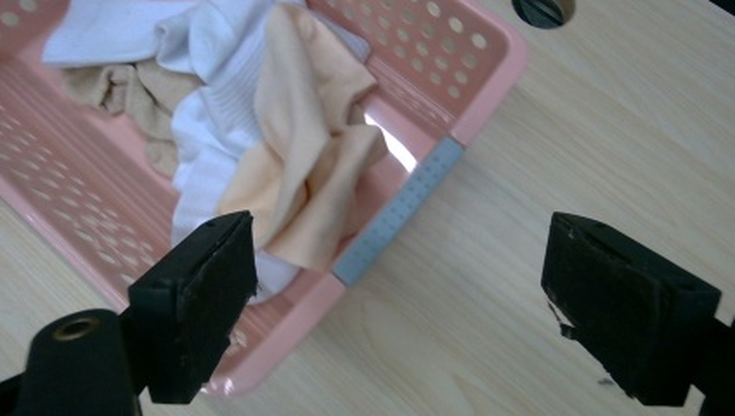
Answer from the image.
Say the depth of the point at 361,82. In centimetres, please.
Maybe 24.1 centimetres.
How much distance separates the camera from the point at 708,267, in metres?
Looks like 0.241 metres.
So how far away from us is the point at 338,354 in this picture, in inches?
Close to 8.8 inches.
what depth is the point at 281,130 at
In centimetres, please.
Approximately 20.0 centimetres.
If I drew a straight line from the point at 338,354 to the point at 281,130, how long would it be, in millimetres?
I get 133 millimetres.
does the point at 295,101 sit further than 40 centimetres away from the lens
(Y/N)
N
